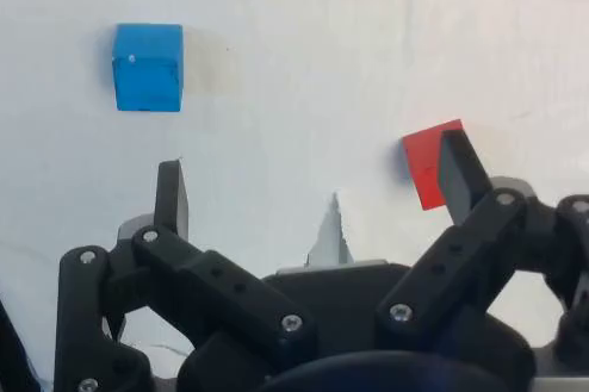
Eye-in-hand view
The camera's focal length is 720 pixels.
Operator: Would the blue block @ (149, 66) go between two walls 1 inch apart? (yes/no)
Robot: no
Operator: How far does the red block @ (425, 165) lie from the point of view of this shot (inches)? Digits only.
Robot: 24.5
